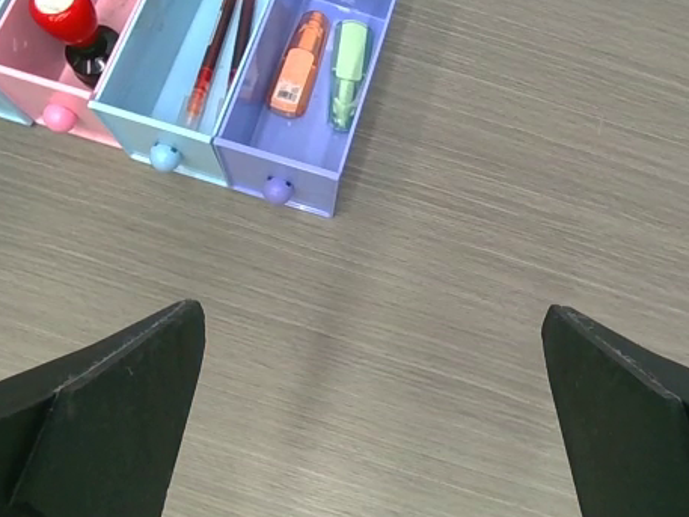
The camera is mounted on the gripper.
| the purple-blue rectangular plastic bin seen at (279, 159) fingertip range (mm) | 205 |
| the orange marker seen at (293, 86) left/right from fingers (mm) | 59 left |
